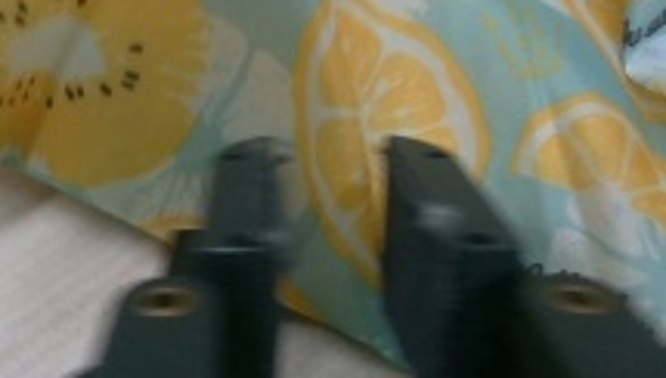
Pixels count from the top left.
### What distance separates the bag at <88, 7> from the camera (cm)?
8.9 cm

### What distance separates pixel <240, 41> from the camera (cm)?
9.0 cm

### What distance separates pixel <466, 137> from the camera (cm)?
12.1 cm

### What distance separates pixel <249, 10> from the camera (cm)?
8.8 cm

